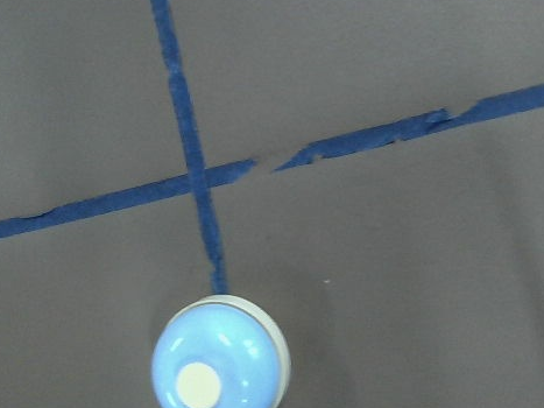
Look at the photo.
Could you figure out which of pixel (x=68, y=84) and pixel (x=436, y=238) is farther away?
pixel (x=68, y=84)
Along the viewing direction, how far away is pixel (x=332, y=150)? A rough figure will do. Write numbers in words.
two hundred sixty-four millimetres
How far back from the lens is pixel (x=230, y=34)? A rough figure will do. Write numbers in words.
two hundred seventy-five millimetres
what depth is pixel (x=500, y=152) at
A rough figure will do. Write numbers in words.
two hundred forty-nine millimetres
What depth does the camera see pixel (x=395, y=71) at? A rough figure will do. Write numbers in words.
two hundred fifty-nine millimetres
Would you say pixel (x=309, y=398) lies more than 500 millimetres from where the camera is?
no
